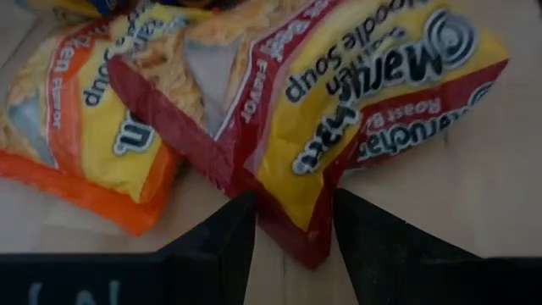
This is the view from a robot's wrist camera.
If the robot clears objects from right to left in the image, which does it pick first, the red-yellow packet at column 339, row 94 or the orange packet at column 77, row 127? Answer: The red-yellow packet
Between the red-yellow packet at column 339, row 94 and the orange packet at column 77, row 127, which would max() with key set to pixel x return, the red-yellow packet at column 339, row 94 or the orange packet at column 77, row 127? Answer: The red-yellow packet
